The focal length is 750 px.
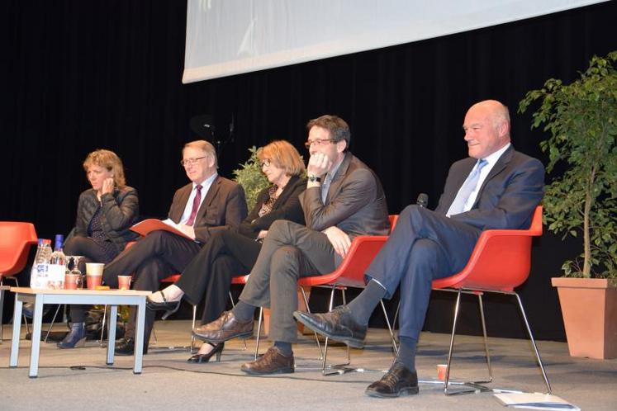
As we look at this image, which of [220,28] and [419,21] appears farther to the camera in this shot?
[220,28]

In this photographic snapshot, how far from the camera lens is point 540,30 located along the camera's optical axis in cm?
544

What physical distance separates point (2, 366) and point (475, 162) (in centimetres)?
234

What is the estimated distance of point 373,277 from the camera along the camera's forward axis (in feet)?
9.15

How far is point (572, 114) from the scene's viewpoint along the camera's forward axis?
4.53m

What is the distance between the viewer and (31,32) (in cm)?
682

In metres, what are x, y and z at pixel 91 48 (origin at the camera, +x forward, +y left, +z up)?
(7.25, 2.11, 1.53)

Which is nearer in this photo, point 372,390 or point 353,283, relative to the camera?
point 372,390

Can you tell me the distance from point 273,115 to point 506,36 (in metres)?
2.48

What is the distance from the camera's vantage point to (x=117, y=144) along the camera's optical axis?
7293 mm

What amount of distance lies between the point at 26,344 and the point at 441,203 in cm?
270

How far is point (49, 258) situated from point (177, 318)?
3982mm

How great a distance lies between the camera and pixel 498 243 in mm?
2939

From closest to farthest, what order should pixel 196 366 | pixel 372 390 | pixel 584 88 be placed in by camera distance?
pixel 372 390
pixel 196 366
pixel 584 88

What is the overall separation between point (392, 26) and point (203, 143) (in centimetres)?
157

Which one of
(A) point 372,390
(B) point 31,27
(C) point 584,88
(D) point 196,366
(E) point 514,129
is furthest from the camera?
(B) point 31,27

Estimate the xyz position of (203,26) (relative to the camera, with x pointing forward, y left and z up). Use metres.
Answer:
(6.31, 0.89, 1.51)

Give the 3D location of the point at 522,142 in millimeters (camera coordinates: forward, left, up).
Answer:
(5414, -1552, 458)

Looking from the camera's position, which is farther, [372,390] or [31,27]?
[31,27]

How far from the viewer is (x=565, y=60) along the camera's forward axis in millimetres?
5262

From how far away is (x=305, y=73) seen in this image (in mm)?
6984

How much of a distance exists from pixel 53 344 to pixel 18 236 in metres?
1.22

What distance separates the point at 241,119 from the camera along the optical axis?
749 cm
